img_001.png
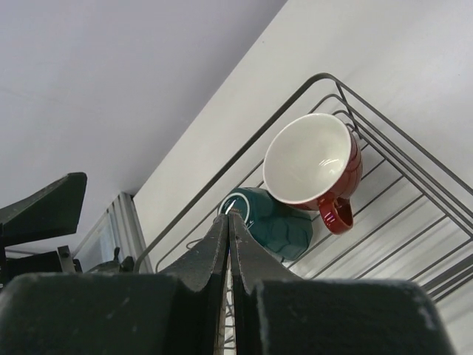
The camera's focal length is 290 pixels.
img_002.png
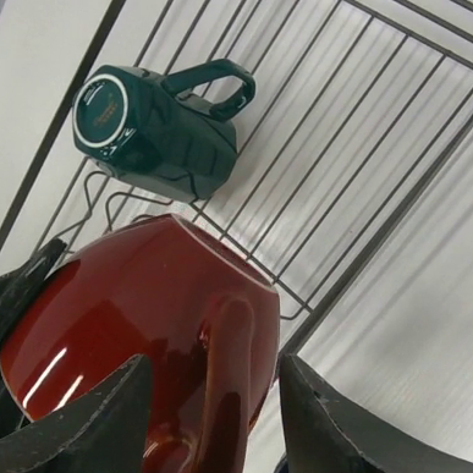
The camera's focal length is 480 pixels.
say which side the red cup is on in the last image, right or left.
left
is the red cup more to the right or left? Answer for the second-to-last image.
right
